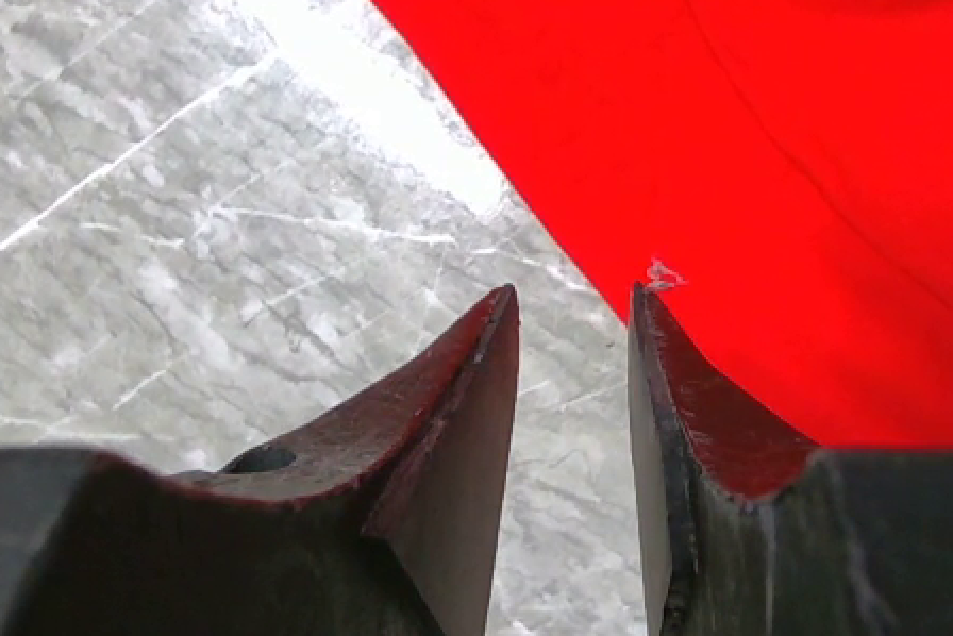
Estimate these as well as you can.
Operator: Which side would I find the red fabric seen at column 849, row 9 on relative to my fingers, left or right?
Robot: Right
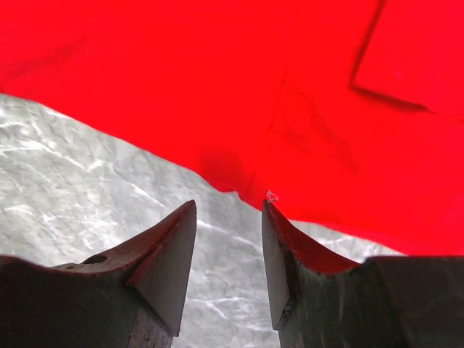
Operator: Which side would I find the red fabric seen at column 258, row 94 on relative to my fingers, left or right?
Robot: Right
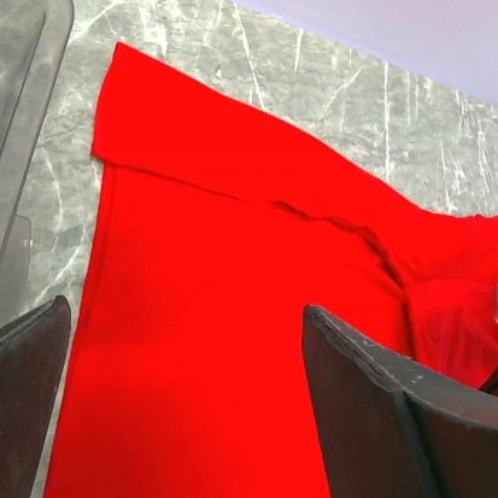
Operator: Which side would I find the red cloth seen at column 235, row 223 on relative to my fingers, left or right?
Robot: Right
